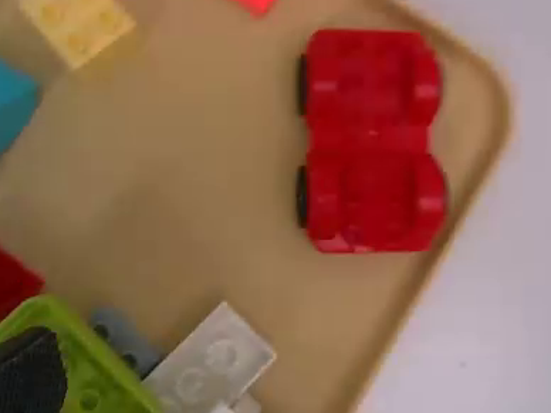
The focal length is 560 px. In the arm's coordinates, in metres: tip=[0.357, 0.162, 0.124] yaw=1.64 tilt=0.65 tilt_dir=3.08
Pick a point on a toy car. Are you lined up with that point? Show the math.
Toy car: pixel (369, 180)
Where the gripper would land if lowered straight down: (298, 298)
Error right in the picture ~ 0.028 m
Error up in the picture ~ 0.049 m
Picture right, in the arm's axes = (cos(yaw), sin(yaw)) = (cos(1.64), sin(1.64)) = (-0.069, 0.998)
Picture up, in the arm's axes = (-sin(yaw), cos(yaw)) = (-0.998, -0.069)
Move = error right * picture right + error up * picture up = 0.028 * (-0.069, 0.998) + 0.049 * (-0.998, -0.069) = (-0.051, 0.025) m
New position = tip + move = (0.357, 0.162) + (-0.051, 0.025) = (0.306, 0.187) m
Distance to move = sqrt((-0.051)**2 + 0.025**2) = 0.057 m
Lined up (within 0.02 m)? 0.057 >= 0.02, so no
